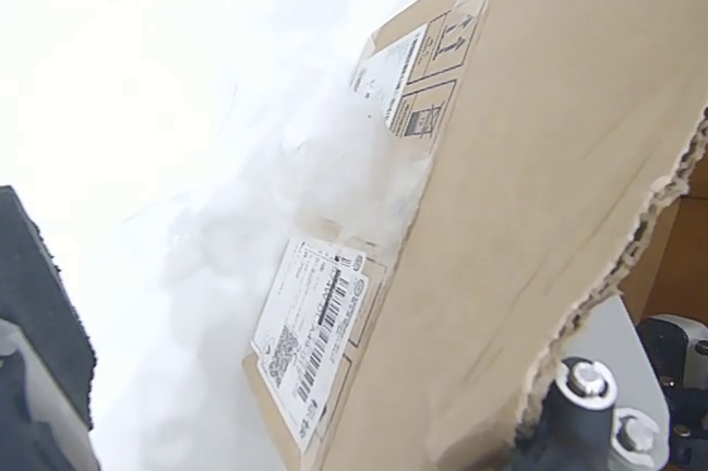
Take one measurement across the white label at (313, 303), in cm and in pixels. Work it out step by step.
True size: about 8.1 cm
Edge pixels: (277, 403), (335, 244)
Size in pixels = sqrt((335 - 277)^2 + (403 - 244)^2) = 169 px
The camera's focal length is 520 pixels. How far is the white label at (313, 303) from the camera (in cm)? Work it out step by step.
Distance from the camera = focal length * true size / size in pixels = 520 * 8.1 / 169 = 24.9 cm
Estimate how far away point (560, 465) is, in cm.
7.1
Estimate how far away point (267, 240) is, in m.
0.336
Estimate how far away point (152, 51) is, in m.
0.314
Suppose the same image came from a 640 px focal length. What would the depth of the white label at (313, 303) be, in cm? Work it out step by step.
Distance from the camera = focal length * true size / size in pixels = 640 * 8.1 / 169 = 30.7 cm
